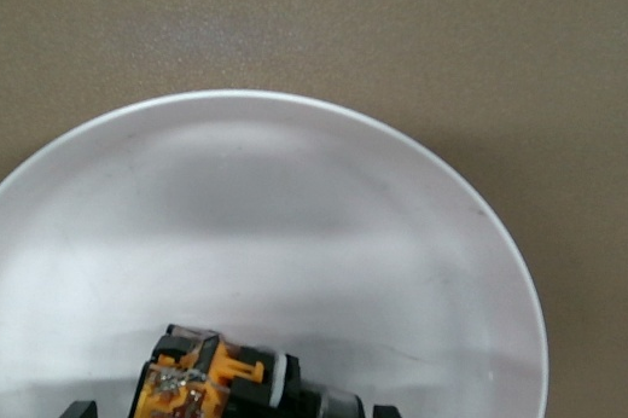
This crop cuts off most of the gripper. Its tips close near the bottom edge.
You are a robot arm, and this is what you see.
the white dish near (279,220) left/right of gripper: right
